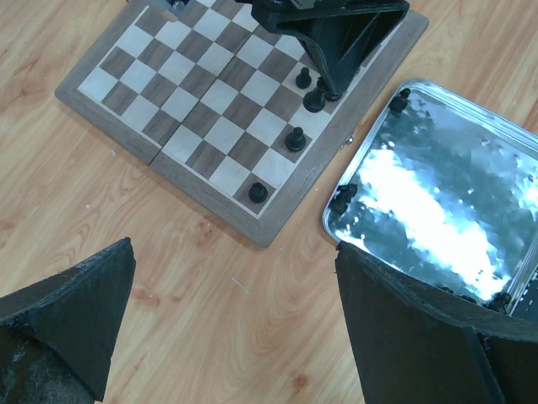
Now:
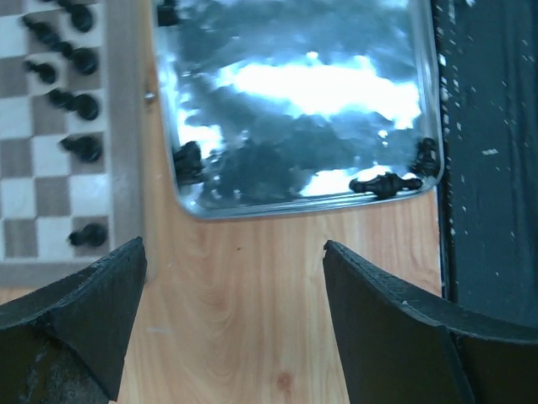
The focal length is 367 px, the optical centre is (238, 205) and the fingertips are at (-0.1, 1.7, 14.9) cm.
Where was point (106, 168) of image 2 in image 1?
[297, 161]
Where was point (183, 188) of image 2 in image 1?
[330, 209]
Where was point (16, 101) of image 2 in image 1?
[270, 80]
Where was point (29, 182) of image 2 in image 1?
[240, 131]
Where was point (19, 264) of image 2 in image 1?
[193, 174]
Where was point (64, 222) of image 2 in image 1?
[243, 171]
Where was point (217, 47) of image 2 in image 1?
[413, 144]
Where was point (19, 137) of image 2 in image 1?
[254, 101]
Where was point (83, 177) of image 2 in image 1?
[278, 154]
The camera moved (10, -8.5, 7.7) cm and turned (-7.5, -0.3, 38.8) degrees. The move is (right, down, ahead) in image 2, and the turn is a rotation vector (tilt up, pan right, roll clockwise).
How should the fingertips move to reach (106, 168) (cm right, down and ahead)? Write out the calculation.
In image 1: (297, 161)
Lens distortion: small
With the camera's turn undone = (297, 161) rotated by (7.5, 0.3, -38.8) degrees = (243, 86)
Disparity in x = 243 - 106 = 137 px
Pixels from centre = 243 - 238 = 5 px
Depth = (focal length * move right - pixels from centre * move ahead) / disparity = (367 * 10 - 5 * 7.7) / 137 = (3670 - 38.5) / 137 = 3631.5 / 137 = 26.5 cm
Right of the camera = (x - centre x) * depth / focal length = (106 - 238) * 26.5 / 367 = -9.5 cm
Down from the camera = (y - centre y) * depth / focal length = (168 - 205) * 26.5 / 367 = -2.7 cm
Offset = (right, down, depth) - fingertips = (-9.5, -2.7, 26.5) - (-0.1, 1.7, 14.9) = (-9.4, -4.4, 11.6) cm
Would the fingertips close on that exact spot? no
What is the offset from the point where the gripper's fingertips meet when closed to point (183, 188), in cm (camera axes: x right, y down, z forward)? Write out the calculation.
In image 1: (330, 209)
Lens distortion: small
With the camera's turn undone = (330, 209) rotated by (7.5, 0.3, -38.8) degrees = (300, 104)
Disparity in x = 300 - 183 = 117 px
Pixels from centre = 300 - 238 = 62 px
Depth = (focal length * move right - pixels from centre * move ahead) / disparity = (367 * 10 - 62 * 7.7) / 117 = (3670 - 477.4) / 117 = 3192.6 / 117 = 27.3 cm
Right of the camera = (x - centre x) * depth / focal length = (183 - 238) * 27.3 / 367 = -4.1 cm
Down from the camera = (y - centre y) * depth / focal length = (188 - 205) * 27.3 / 367 = -1.3 cm
Offset = (right, down, depth) - fingertips = (-4.1, -1.3, 27.3) - (-0.1, 1.7, 14.9) = (-4.0, -3.0, 12.4) cm
Would the fingertips close on that exact spot? no
